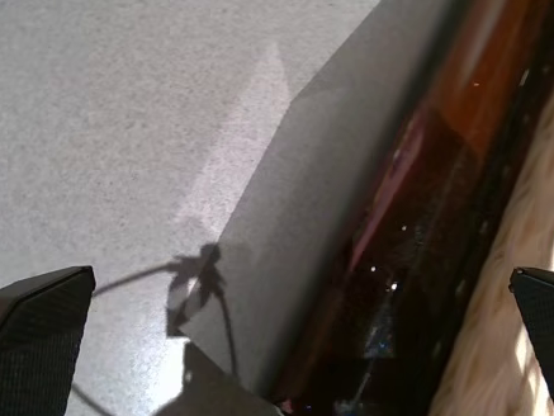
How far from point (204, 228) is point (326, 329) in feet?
1.189

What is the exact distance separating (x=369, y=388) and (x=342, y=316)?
0.024 metres

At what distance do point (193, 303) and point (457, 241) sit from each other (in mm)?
367

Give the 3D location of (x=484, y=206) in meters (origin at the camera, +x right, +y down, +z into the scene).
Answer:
(0.072, 0.000, 0.177)

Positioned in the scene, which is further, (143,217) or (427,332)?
(143,217)

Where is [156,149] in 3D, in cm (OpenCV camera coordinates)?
(-12.9, -6.3, 53.2)

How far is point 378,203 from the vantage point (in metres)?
0.182

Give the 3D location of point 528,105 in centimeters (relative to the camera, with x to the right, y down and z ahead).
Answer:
(9.2, -3.7, 18.9)

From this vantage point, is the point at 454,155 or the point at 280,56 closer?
the point at 454,155

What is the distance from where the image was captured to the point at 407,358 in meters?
0.161

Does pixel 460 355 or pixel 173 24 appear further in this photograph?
pixel 173 24

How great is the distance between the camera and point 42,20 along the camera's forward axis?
0.554 m

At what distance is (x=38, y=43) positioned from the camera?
0.547 m

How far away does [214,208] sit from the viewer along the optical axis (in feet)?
1.719

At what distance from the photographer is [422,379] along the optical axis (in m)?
0.160

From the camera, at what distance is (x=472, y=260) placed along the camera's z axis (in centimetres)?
17.2

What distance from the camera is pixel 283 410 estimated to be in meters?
0.161

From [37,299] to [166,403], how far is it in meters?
0.434

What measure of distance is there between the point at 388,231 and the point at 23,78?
50.3cm

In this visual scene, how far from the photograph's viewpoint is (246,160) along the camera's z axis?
1.771 ft

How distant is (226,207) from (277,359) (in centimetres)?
36.2
